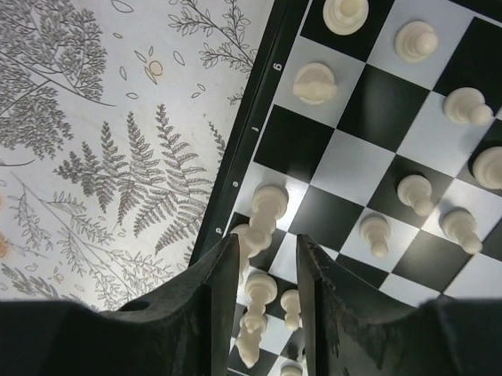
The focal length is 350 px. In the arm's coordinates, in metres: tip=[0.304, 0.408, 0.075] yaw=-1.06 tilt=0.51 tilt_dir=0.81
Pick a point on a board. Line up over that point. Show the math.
Board: at (282, 142)
Going straight down, the gripper lands at: (267, 237)
Gap right in the picture ~ 0.002 m
Gap up in the picture ~ 0.034 m
Picture right, in the arm's axes = (cos(yaw), sin(yaw)) = (cos(-1.06), sin(-1.06)) = (0.489, -0.872)
Picture up, in the arm's axes = (-sin(yaw), cos(yaw)) = (0.872, 0.489)
Move = gap right * picture right + gap up * picture up = 0.002 * (0.489, -0.872) + 0.034 * (0.872, 0.489) = (0.031, 0.015) m
New position = tip + move = (0.304, 0.408) + (0.031, 0.015) = (0.335, 0.423) m
Distance to move = sqrt(0.031**2 + 0.015**2) = 0.034 m
Already lined up (within 0.02 m)? 0.034 >= 0.02, so no
